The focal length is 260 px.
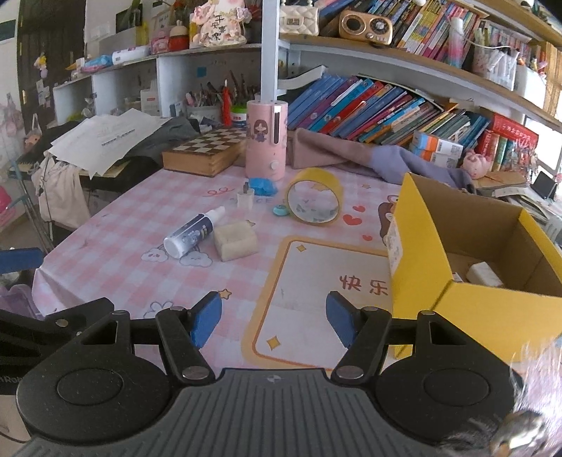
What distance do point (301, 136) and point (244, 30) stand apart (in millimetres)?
354

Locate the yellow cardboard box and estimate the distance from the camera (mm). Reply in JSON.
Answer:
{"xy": [471, 316], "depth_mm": 169}

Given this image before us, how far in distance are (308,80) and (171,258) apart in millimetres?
573

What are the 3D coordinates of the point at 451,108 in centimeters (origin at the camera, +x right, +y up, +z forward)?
(49.8, 35.0, 54.3)

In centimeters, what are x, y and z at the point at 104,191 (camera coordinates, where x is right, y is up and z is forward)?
(-45.7, 11.6, 60.6)

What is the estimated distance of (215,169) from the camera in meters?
0.553

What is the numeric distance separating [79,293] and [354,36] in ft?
2.505

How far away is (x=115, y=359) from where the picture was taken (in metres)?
0.055

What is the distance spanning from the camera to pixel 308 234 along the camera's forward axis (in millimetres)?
399

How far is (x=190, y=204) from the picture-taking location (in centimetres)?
46.1

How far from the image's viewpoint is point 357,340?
7.1cm

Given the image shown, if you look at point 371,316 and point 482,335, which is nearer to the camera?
point 371,316

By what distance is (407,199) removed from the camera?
310 millimetres

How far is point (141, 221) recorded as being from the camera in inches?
16.25

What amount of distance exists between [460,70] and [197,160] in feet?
2.300

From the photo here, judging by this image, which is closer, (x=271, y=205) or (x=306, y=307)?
(x=306, y=307)

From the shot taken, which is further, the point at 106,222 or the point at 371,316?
the point at 106,222

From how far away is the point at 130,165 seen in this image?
577 millimetres
